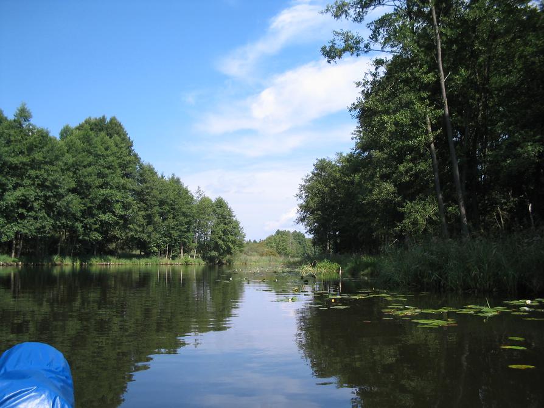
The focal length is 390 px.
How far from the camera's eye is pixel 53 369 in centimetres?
243

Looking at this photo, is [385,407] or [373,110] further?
[373,110]

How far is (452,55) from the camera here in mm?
18156

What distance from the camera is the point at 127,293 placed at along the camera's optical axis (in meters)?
12.2

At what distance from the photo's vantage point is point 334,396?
3479 millimetres

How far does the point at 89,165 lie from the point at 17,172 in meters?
10.1

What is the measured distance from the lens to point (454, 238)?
16.8m

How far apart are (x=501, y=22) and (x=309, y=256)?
2391 centimetres

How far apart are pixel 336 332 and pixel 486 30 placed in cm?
1685

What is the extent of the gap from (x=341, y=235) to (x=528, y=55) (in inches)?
1311

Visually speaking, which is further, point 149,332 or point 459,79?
point 459,79

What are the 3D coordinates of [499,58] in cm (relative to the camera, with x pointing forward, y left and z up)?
(1803, -1041, 664)

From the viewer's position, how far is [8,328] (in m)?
6.27

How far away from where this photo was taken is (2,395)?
192 centimetres

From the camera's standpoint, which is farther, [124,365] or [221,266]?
[221,266]

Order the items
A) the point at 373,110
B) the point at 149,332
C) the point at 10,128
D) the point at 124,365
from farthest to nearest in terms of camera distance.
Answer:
1. the point at 10,128
2. the point at 373,110
3. the point at 149,332
4. the point at 124,365

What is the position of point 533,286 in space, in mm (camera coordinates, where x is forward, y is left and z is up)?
(10039, -6662, -2089)

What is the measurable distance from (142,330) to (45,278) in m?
15.3

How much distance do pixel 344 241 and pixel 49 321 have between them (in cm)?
4429

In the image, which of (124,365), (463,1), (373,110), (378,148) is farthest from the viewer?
(378,148)

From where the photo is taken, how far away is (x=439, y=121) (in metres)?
19.8

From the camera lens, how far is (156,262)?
2079 inches

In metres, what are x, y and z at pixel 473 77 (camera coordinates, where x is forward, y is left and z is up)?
(18.95, -9.69, 6.08)
